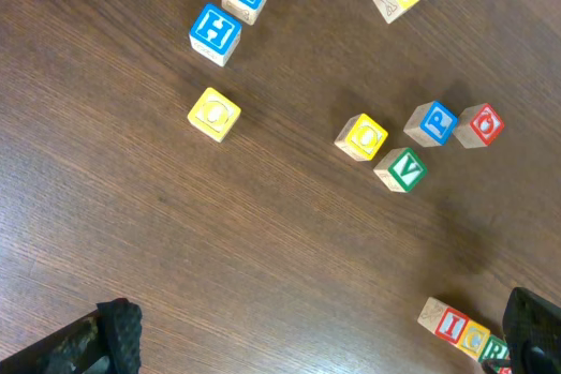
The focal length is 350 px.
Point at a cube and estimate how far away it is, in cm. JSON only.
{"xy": [217, 30], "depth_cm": 26.6}
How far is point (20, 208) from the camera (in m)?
0.268
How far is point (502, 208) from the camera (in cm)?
37.7
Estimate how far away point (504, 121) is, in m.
0.372
